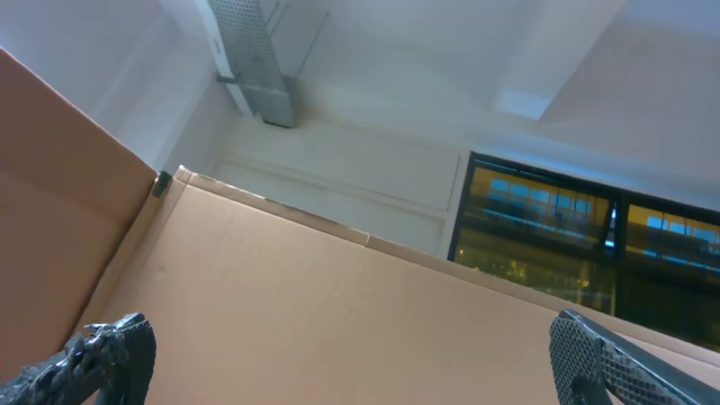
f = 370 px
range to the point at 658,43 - 1.90 m
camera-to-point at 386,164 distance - 2.95 m
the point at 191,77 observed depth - 2.76 m
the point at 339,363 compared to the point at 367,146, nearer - the point at 339,363
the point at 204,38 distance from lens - 2.84 m
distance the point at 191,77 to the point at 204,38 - 0.34 m
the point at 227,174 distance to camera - 3.05 m
